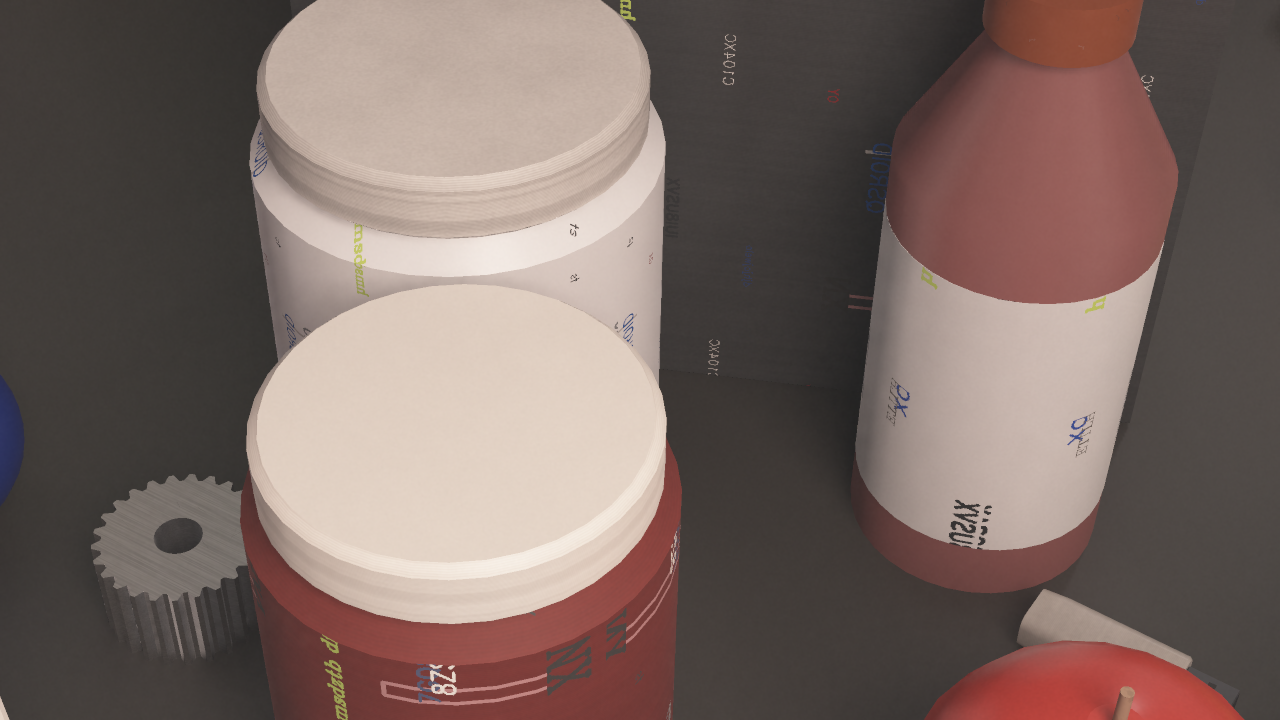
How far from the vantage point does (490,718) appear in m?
0.349

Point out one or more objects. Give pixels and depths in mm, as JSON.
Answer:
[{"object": "bottle", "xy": [1011, 297], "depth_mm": 408}]

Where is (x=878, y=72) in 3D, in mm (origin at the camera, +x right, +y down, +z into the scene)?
(53, -64, 450)

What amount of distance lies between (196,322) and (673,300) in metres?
0.129

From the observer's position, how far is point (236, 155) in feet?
1.927

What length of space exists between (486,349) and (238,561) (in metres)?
0.108

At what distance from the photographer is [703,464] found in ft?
1.633

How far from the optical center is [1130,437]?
507 millimetres

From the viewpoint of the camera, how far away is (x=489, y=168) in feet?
1.253

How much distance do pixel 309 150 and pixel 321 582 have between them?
0.092m

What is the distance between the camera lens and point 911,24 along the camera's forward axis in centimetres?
44.1

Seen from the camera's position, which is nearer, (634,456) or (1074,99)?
(634,456)

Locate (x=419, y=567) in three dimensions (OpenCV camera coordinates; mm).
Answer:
(-36, 34, 328)

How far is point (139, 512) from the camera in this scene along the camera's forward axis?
1.487 ft

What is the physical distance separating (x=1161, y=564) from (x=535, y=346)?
0.186 metres

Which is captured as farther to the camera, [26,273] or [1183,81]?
[26,273]

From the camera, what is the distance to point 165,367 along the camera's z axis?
521 millimetres

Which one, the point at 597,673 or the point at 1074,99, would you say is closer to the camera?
the point at 597,673
